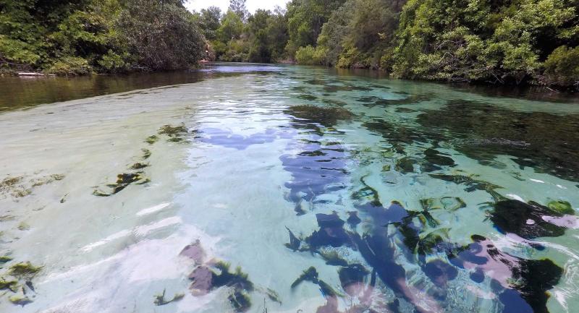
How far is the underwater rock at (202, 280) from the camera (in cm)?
155.9
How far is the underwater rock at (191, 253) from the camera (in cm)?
177.7
